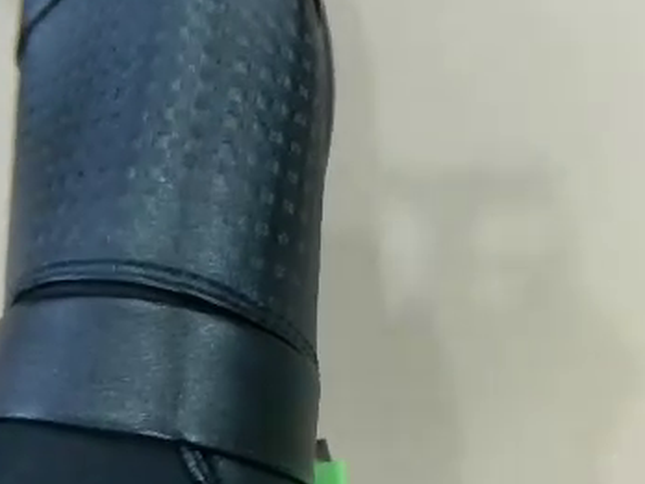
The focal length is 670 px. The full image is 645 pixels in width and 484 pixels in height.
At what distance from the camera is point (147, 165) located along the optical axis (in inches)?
4.32

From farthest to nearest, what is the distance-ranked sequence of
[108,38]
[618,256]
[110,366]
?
1. [618,256]
2. [108,38]
3. [110,366]

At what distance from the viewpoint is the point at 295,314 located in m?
0.116

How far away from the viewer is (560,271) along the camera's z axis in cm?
28.4

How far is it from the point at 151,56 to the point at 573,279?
0.735 ft

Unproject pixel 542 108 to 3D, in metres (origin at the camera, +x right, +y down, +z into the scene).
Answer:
(0.096, -0.060, 0.283)

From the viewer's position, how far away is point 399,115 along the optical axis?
29.1 cm

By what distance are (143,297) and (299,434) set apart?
3.6 cm

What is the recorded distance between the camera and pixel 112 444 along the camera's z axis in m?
0.093

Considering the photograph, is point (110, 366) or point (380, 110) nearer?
point (110, 366)

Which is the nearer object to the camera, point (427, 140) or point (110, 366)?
point (110, 366)

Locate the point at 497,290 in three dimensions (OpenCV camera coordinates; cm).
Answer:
(7.7, 2.0, 28.8)

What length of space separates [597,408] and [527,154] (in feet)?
0.387

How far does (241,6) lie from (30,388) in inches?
3.04

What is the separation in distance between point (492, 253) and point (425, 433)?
86 mm

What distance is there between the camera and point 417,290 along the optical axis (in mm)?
292

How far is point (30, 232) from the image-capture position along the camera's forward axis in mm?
111

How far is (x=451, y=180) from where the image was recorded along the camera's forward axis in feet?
0.948

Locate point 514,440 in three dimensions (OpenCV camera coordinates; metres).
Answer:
(0.088, 0.088, 0.288)

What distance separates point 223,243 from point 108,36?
4.7cm

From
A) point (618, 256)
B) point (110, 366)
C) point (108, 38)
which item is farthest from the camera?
point (618, 256)

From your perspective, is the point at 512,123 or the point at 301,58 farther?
the point at 512,123

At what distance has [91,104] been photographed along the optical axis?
115 mm
